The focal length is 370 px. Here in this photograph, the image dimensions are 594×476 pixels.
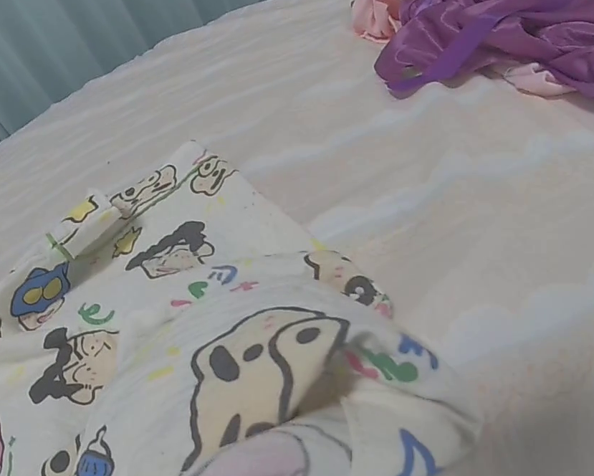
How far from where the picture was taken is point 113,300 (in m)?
0.15

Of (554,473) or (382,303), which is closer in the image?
(554,473)

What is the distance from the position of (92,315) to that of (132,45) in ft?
4.36

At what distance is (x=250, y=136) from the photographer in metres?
0.26

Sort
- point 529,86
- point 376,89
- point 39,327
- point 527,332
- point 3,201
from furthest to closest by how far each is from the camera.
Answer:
1. point 3,201
2. point 376,89
3. point 529,86
4. point 39,327
5. point 527,332

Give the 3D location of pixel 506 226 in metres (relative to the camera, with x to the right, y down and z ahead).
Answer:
(0.082, -0.008, 0.142)

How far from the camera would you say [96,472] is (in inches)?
2.99

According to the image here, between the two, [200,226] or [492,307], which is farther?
[200,226]

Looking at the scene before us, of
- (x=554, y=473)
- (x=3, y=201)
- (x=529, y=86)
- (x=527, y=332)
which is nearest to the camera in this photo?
(x=554, y=473)

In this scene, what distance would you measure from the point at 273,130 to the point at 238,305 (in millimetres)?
188

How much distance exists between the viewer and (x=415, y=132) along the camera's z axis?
210 millimetres

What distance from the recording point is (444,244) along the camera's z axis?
14.2cm

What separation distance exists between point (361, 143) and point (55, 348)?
0.623 ft

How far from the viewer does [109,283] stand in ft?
0.54

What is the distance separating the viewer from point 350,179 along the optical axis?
7.50 inches

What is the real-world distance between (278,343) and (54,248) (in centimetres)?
14.9

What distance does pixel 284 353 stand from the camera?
0.08 m

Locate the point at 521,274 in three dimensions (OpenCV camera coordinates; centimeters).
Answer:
(7.9, 0.9, 12.3)

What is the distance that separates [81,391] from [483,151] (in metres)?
0.21

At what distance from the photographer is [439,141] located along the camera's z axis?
7.77 inches

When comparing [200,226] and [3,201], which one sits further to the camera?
[3,201]

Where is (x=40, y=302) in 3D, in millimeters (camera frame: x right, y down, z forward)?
(-134, 27, 165)

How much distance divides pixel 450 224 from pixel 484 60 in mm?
160
